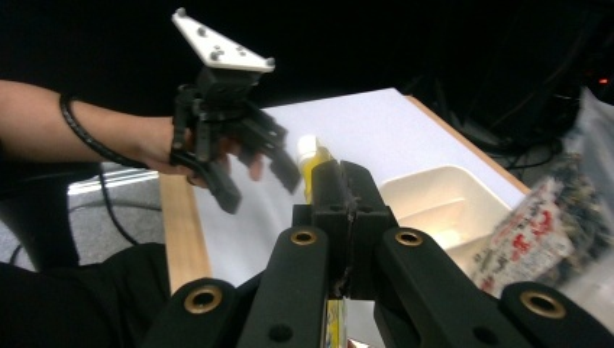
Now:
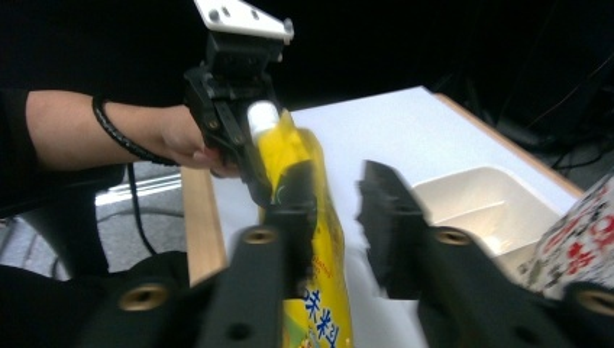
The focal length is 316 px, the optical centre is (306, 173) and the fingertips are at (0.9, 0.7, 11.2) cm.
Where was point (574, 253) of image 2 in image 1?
[518, 242]
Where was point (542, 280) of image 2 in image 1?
[492, 266]
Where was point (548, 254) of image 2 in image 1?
[498, 244]
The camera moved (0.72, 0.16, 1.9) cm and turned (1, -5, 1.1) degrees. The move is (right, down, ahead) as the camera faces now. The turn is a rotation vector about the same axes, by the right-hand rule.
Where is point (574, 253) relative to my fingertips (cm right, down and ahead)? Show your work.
Same point in image 1: (518, 242)
Lens distortion: small
Without the rotation = (518, 242) rotated by (-1, 5, -1.1) degrees = (563, 248)
Parallax in x = 563 - 574 = -11 px
Pixels from centre = 563 - 306 = 257 px
Depth = (focal length * move right - pixels from centre * move ahead) / parallax = (316 * 0.72 - 257 * 1.9) / (-11) = (227.52 - 488.3) / (-11) = -260.78 / (-11) = 23.7 cm
Right of the camera ~ 20.3 cm
Down from the camera ~ 6.0 cm
From the fingertips = (right, down, depth) - fingertips = (20.3, 6.0, 23.7) - (0.9, 0.7, 11.2) = (19.4, 5.3, 12.5) cm
Would the fingertips close on that exact spot? no
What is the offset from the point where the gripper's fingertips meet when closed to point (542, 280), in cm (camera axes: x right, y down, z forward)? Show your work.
Same point in image 1: (492, 266)
Lens distortion: small
Without the rotation = (492, 266) rotated by (-1, 5, -1.1) degrees = (534, 274)
Parallax in x = 534 - 542 = -8 px, too small to triangulate
Estimated depth ~ 26.1 cm
Right of the camera ~ 19.7 cm
Down from the camera ~ 8.9 cm
From the fingertips = (right, down, depth) - fingertips = (19.7, 8.9, 26.1) - (0.9, 0.7, 11.2) = (18.8, 8.2, 14.9) cm
Would the fingertips close on that exact spot? no
